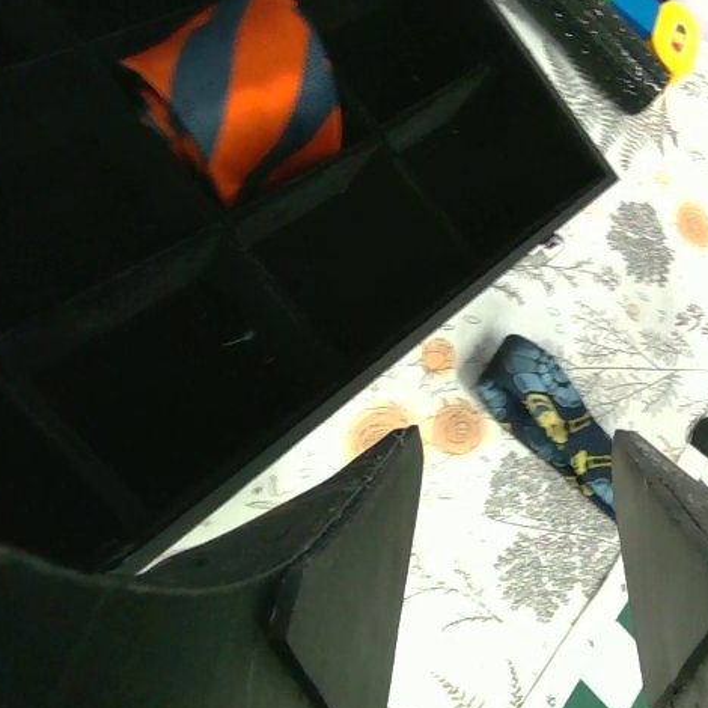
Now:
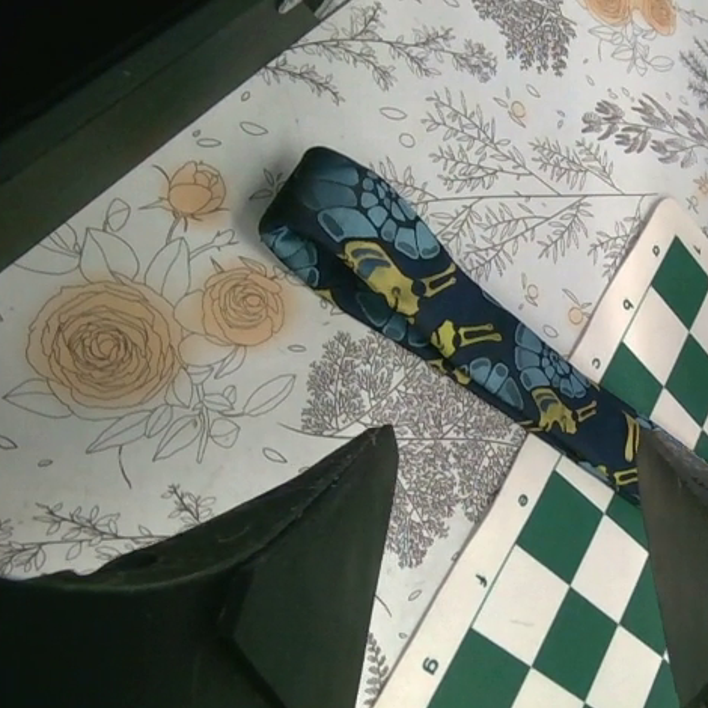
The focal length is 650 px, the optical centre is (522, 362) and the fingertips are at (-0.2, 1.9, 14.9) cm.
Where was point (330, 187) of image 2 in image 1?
[522, 360]
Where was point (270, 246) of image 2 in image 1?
[479, 392]
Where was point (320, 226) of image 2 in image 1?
[514, 383]
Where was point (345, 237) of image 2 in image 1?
[528, 390]
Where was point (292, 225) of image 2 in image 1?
[497, 381]
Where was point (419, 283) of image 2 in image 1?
[568, 423]
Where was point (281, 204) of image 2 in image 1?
[492, 368]
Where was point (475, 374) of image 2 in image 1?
[596, 489]
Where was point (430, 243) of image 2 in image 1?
[574, 397]
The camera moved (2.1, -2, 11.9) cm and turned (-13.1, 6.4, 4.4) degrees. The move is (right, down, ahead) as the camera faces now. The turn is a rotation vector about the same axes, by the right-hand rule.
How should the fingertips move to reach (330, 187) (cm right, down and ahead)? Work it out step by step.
Match in image 1: (522, 360)
Lens distortion: small
Corrected for the turn = (522, 360) rotated by (13.1, -6.4, -4.4) degrees = (442, 211)
Shift in x = 442 − 330 = 112 px
Pixels from centre = 442 − 522 = -80 px
Depth = (focal length × move right − pixels from centre × move ahead) / shift = (650 × 2.1 − (-80) × 11.9) / 112 = (1365 − (-952)) / 112 = 2317 / 112 = 20.7 cm
Right of the camera = (x − centre x) × depth / focal length = (330 − 522) × 20.7 / 650 = -6.1 cm
Down from the camera = (y − centre y) × depth / focal length = (187 − 362) × 20.7 / 650 = -5.6 cm
Offset = (right, down, depth) − fingertips = (-6.1, -5.6, 20.7) − (-0.2, 1.9, 14.9) = (-5.9, -7.5, 5.8) cm
Would closing now pinch that exact spot? no
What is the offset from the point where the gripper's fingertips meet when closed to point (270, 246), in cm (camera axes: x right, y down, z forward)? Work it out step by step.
Match in image 1: (479, 392)
Lens distortion: small
Corrected for the turn = (479, 392) rotated by (13.1, -6.4, -4.4) degrees = (400, 248)
Shift in x = 400 − 270 = 130 px
Pixels from centre = 400 − 522 = -122 px
Depth = (focal length × move right − pixels from centre × move ahead) / shift = (650 × 2.1 − (-122) × 11.9) / 130 = (1365 − (-1451.8)) / 130 = 2816.8 / 130 = 21.7 cm
Right of the camera = (x − centre x) × depth / focal length = (270 − 522) × 21.7 / 650 = -8.4 cm
Down from the camera = (y − centre y) × depth / focal length = (246 − 362) × 21.7 / 650 = -3.9 cm
Offset = (right, down, depth) − fingertips = (-8.4, -3.9, 21.7) − (-0.2, 1.9, 14.9) = (-8.2, -5.8, 6.8) cm
Would closing now pinch that exact spot? no
